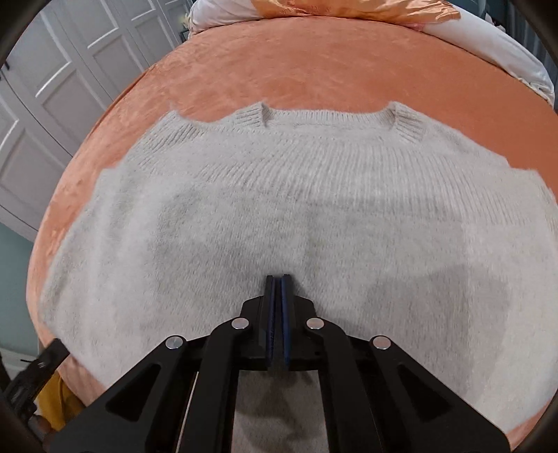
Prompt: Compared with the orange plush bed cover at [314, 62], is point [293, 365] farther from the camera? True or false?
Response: False

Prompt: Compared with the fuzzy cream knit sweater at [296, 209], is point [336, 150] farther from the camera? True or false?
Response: True

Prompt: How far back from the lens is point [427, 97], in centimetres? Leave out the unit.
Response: 18.9

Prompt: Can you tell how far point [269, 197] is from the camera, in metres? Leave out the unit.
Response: 0.139

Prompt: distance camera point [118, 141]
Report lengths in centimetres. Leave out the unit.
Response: 26.3

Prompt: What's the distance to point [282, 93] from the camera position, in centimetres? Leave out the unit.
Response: 22.4

